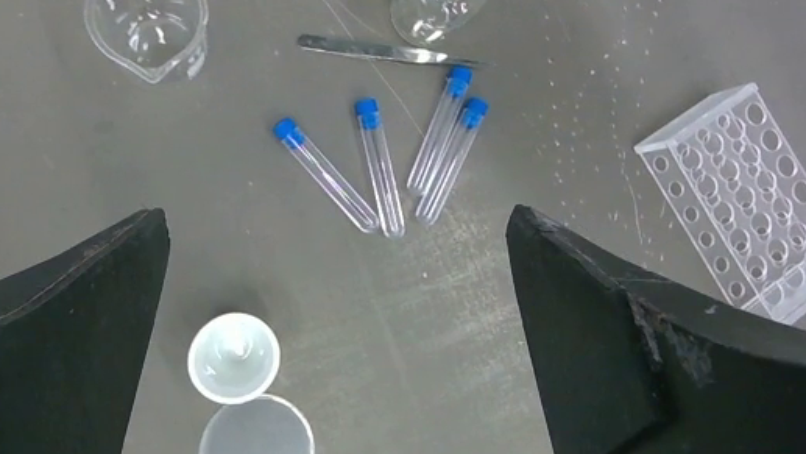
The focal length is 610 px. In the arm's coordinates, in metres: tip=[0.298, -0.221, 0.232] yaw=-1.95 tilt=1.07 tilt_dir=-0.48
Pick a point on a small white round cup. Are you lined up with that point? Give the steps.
Small white round cup: at (234, 354)
Spot straight below the gripper: (276, 246)
Gap right in the image ~ -0.023 m
Gap up in the image ~ -0.058 m
Image right, in the arm's axes = (cos(yaw), sin(yaw)) = (cos(-1.95), sin(-1.95)) = (-0.370, -0.929)
Image up, in the arm's axes = (-sin(yaw), cos(yaw)) = (0.929, -0.370)
Move = gap right * image right + gap up * image up = -0.023 * (-0.370, -0.929) + (-0.058) * (0.929, -0.370) = (-0.045, 0.043) m
Target = tip + move = (0.298, -0.221) + (-0.045, 0.043) = (0.253, -0.178) m
Length of the move = sqrt((-0.045)**2 + 0.043**2) = 0.062 m
Lined up (within 0.02 m)? 0.062 >= 0.02, so no
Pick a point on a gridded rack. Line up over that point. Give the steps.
Gridded rack: at (733, 181)
Spot straight below the gripper: (276, 246)
Gap right in the image ~ 0.309 m
Gap up in the image ~ 0.041 m
Image right, in the arm's axes = (cos(yaw), sin(yaw)) = (cos(-1.95), sin(-1.95)) = (-0.370, -0.929)
Image up, in the arm's axes = (-sin(yaw), cos(yaw)) = (0.929, -0.370)
Move = gap right * image right + gap up * image up = 0.309 * (-0.370, -0.929) + 0.041 * (0.929, -0.370) = (-0.076, -0.302) m
Target = tip + move = (0.298, -0.221) + (-0.076, -0.302) = (0.222, -0.523) m
Length of the move = sqrt((-0.076)**2 + (-0.302)**2) = 0.311 m
Already lined up (within 0.02 m)? 0.311 >= 0.02, so no
